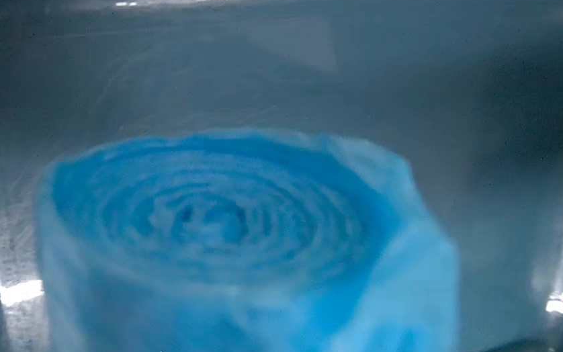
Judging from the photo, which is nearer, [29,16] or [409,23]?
[29,16]

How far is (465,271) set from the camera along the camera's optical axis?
0.27 metres

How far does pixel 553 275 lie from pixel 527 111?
0.10 meters

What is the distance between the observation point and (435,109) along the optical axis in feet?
0.75

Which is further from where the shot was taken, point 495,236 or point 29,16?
point 495,236

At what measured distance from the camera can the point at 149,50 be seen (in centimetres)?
15.8

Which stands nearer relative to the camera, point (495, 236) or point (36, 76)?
point (36, 76)

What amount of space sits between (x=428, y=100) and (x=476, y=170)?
5.0 centimetres

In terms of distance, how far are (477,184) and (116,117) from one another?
185 millimetres

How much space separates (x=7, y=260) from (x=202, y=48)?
0.340 ft

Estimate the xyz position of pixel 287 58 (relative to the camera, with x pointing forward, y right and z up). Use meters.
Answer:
(0.185, 0.000, 0.043)

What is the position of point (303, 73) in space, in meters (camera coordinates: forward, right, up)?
(0.189, 0.007, 0.039)

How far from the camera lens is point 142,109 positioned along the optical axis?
0.529 ft

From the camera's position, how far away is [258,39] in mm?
177

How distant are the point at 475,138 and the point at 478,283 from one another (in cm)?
8.0

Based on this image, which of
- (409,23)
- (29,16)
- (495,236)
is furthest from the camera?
(495,236)

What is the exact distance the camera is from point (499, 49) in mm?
237

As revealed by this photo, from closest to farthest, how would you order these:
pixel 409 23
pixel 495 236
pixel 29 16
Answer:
pixel 29 16 → pixel 409 23 → pixel 495 236

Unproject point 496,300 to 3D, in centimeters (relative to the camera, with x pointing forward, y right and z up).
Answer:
(28.5, 11.7, -6.7)

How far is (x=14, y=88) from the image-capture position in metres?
0.14

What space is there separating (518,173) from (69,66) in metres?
0.23

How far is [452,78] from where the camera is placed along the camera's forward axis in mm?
228

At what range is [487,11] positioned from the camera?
228mm
